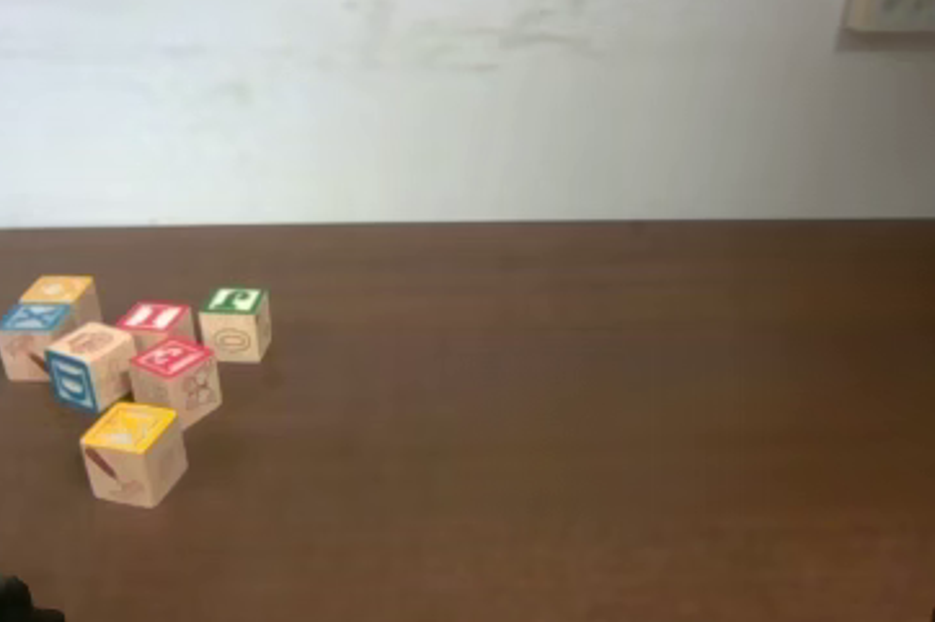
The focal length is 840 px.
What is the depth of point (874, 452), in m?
0.40
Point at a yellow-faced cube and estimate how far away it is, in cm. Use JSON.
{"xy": [133, 442], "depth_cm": 34.9}
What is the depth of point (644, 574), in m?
0.33
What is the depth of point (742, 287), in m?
0.55
